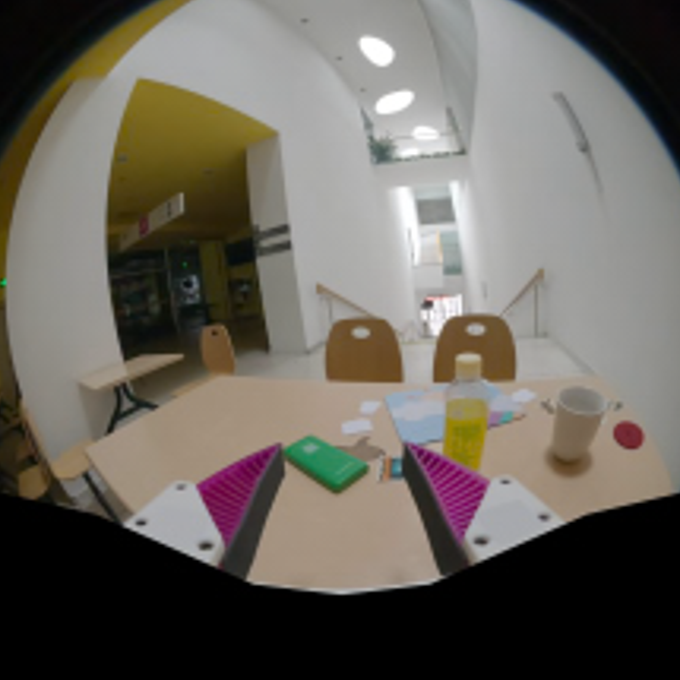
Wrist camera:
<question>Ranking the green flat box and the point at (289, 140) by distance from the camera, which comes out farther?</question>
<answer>My answer is the point at (289, 140).</answer>
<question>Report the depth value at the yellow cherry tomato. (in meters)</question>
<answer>I'd need a view that shows the yellow cherry tomato, and this one doesn't.</answer>
